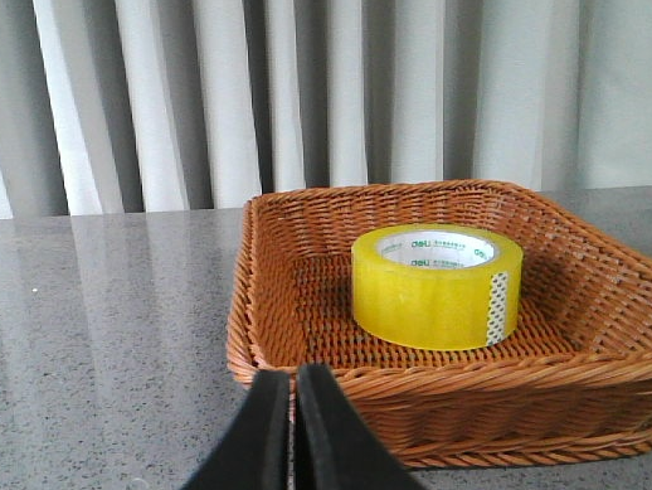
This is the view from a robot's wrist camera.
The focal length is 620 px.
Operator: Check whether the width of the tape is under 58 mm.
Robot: No.
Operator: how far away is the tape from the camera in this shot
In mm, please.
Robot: 374 mm.
